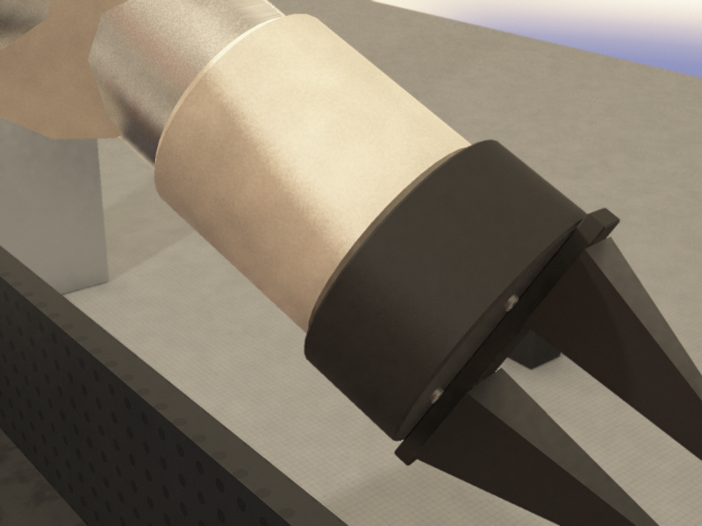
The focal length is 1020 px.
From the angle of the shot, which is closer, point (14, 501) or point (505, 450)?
point (505, 450)

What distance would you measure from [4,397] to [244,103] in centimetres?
52.7

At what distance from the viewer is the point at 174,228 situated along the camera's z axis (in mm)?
2693

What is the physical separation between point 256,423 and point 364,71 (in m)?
1.618

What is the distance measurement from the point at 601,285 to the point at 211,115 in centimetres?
11.4

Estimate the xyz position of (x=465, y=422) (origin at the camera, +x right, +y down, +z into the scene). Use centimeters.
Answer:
(3.2, 4.4, 28.2)

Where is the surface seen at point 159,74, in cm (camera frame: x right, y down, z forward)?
(-5.5, -5.4, 29.2)

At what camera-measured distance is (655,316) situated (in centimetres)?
27.4

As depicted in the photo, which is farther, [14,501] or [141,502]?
[14,501]

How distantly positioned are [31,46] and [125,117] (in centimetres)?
3.3

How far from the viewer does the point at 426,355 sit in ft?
0.836

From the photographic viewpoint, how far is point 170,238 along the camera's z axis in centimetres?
262.9

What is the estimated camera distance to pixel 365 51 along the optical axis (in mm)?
4656

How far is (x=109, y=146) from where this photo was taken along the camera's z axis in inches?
130.08

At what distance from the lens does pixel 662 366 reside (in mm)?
262

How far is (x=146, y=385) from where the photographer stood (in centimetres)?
55.5

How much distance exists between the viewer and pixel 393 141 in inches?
10.77

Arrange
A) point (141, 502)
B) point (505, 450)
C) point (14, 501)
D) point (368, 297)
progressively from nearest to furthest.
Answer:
point (368, 297)
point (505, 450)
point (141, 502)
point (14, 501)

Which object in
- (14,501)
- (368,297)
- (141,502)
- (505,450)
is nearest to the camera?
(368,297)

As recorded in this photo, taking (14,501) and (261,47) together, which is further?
(14,501)

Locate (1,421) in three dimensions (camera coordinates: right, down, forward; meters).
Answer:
(-0.259, 0.118, 0.757)

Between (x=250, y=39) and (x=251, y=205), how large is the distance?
0.047 m

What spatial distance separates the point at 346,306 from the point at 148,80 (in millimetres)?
91
